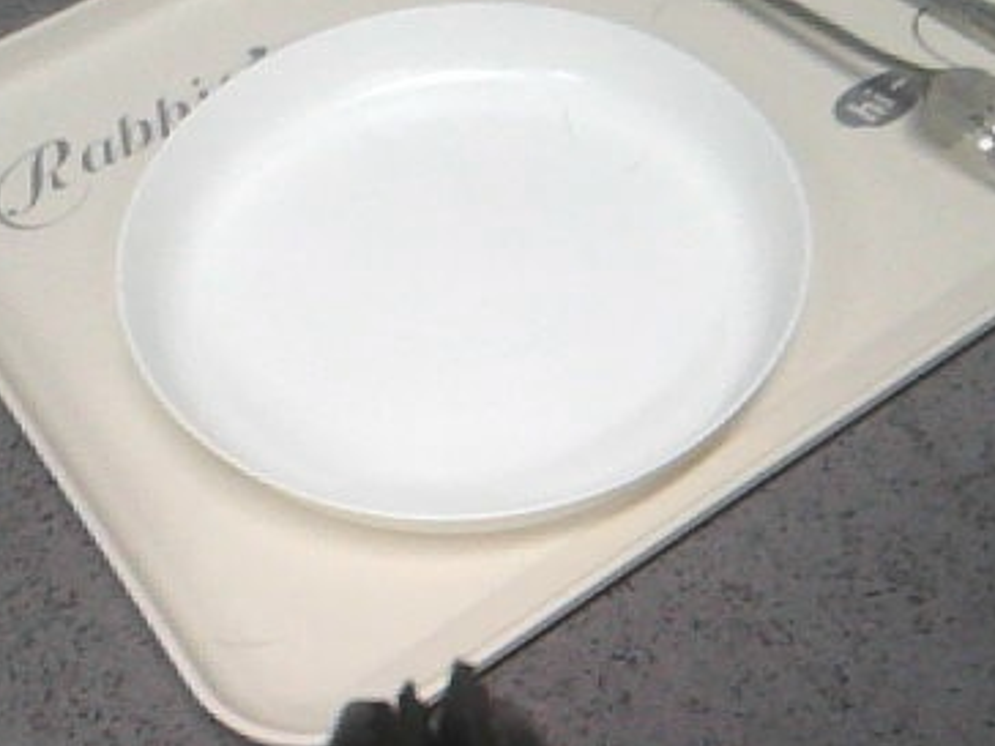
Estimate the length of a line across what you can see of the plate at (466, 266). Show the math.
Actual span ≈ 18.1 cm
Edges: (118, 266), (807, 266)
Span in the image = 807 − 118 = 689 px
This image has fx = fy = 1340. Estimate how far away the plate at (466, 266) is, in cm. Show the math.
Distance from the camera = focal length × actual span ÷ span in the image = 1340 × 18.1 ÷ 689 = 35.2 cm
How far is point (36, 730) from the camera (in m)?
0.305
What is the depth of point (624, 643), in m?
0.306
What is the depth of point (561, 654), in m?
0.306
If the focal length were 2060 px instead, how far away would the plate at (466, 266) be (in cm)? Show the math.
Distance from the camera = focal length × actual span ÷ span in the image = 2060 × 18.1 ÷ 689 = 54.1 cm
